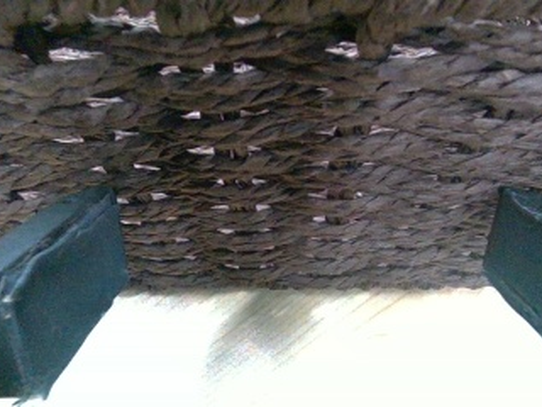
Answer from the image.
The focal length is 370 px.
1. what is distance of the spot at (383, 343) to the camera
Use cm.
13.8 centimeters
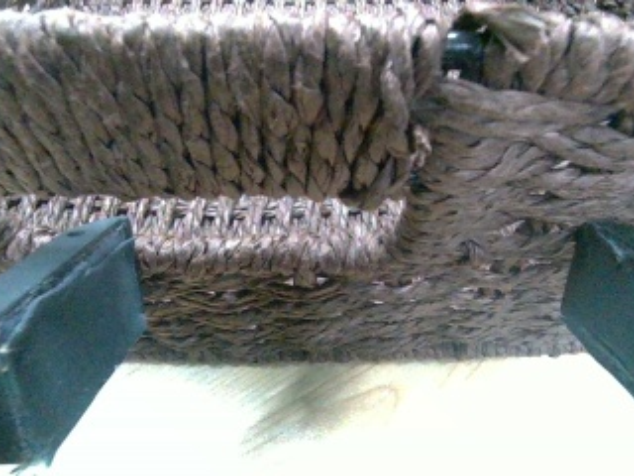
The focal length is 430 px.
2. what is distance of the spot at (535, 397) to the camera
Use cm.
14.2 centimeters
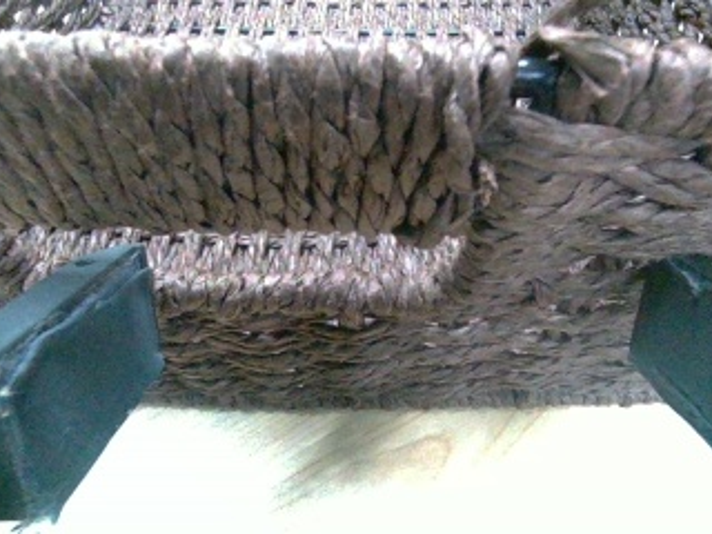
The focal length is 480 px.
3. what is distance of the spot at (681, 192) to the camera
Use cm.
7.2 centimeters
